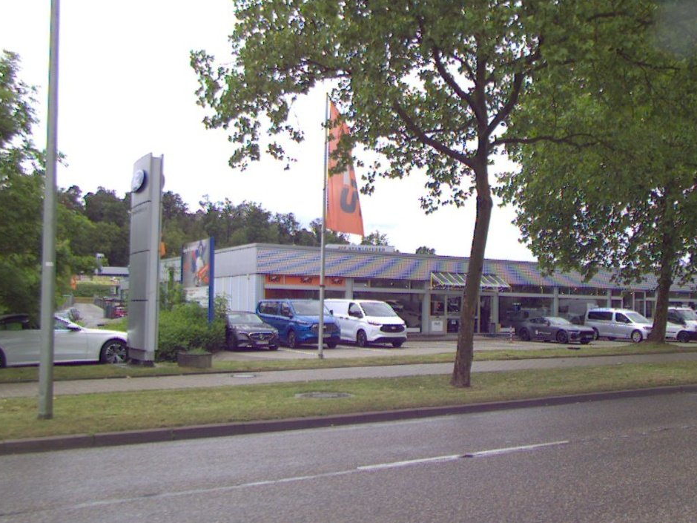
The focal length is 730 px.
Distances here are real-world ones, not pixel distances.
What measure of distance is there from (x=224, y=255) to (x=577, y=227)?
1713 cm

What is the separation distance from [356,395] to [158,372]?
204 inches

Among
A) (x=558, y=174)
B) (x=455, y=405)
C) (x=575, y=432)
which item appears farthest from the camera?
(x=558, y=174)

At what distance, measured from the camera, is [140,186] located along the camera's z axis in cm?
1653

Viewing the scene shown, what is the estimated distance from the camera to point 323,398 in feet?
37.7

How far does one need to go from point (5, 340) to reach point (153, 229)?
15.0 feet

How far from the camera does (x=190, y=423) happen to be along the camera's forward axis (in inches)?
382

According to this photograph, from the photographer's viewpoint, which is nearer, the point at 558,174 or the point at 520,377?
the point at 520,377

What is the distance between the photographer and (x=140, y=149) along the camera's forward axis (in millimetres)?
16715

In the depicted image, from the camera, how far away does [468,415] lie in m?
11.1

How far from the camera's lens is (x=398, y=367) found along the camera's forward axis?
16.5 m

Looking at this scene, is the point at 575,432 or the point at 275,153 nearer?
the point at 575,432

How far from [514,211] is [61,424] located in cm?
2101

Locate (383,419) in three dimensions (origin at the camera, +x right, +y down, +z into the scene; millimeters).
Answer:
(545, 2353, 11190)

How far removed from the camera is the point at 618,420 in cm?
1014

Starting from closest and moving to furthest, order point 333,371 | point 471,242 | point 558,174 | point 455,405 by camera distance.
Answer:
point 455,405 < point 471,242 < point 333,371 < point 558,174

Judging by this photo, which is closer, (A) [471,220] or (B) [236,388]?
(B) [236,388]

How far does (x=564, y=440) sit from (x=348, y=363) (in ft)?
31.0

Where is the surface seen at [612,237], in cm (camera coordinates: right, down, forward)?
(1112, -95, 3064)

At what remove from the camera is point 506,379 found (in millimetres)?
15030

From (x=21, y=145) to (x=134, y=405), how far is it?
356 inches

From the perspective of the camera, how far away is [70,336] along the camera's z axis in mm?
18211

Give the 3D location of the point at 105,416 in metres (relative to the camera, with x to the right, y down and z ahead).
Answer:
(-3.19, 1.97, 9.58)
